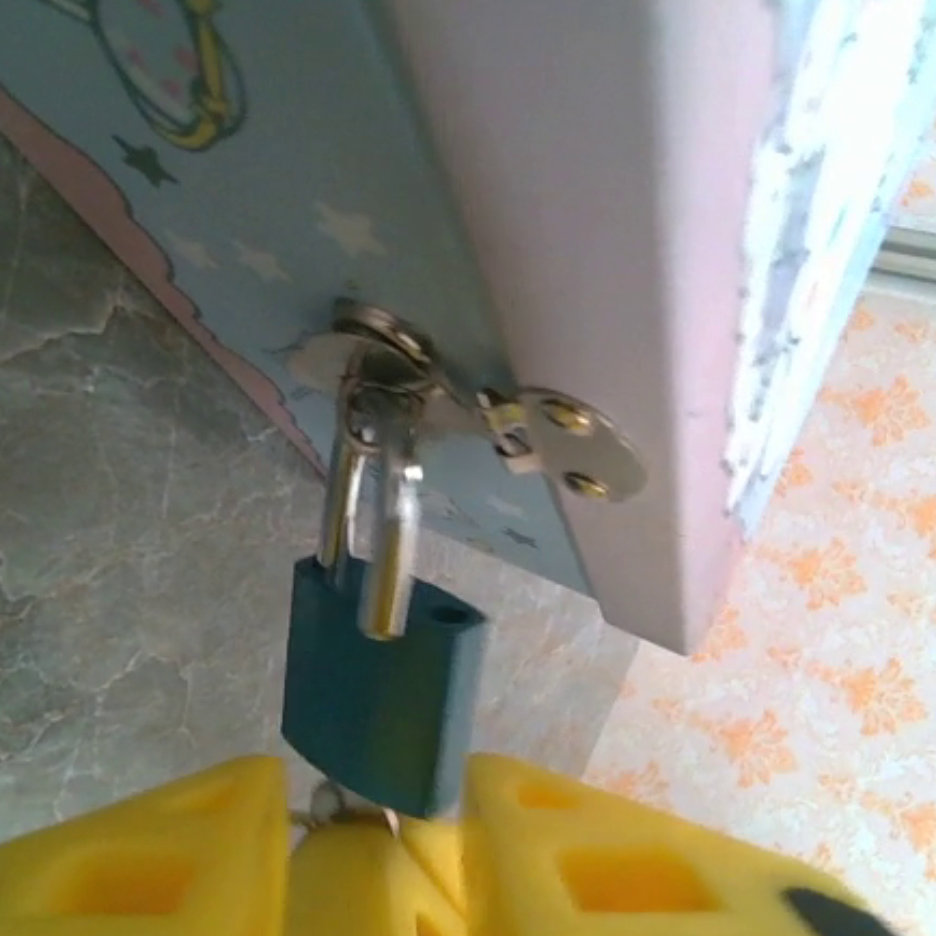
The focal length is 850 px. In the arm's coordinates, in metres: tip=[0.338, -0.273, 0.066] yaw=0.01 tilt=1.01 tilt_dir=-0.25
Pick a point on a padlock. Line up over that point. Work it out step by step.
Padlock: at (384, 648)
Spot straight below the gripper: (364, 791)
Offset right in the image ≈ 0.010 m
Offset up in the image ≈ 0.011 m
Image right, in the arm's axes = (cos(yaw), sin(yaw)) = (cos(0.01), sin(0.01)) = (1.000, 0.010)
Image up, in the arm's axes = (-sin(yaw), cos(yaw)) = (-0.010, 1.000)
Move = offset right * image right + offset up * image up = 0.010 * (1.000, 0.010) + 0.011 * (-0.010, 1.000) = (0.010, 0.011) m
New position = tip + move = (0.338, -0.273) + (0.010, 0.011) = (0.348, -0.262) m
Distance to move = sqrt(0.010^2 + 0.011^2) = 0.015 m
Lined up to begin with (within 0.02 m)? 0.015 < 0.02, so yes
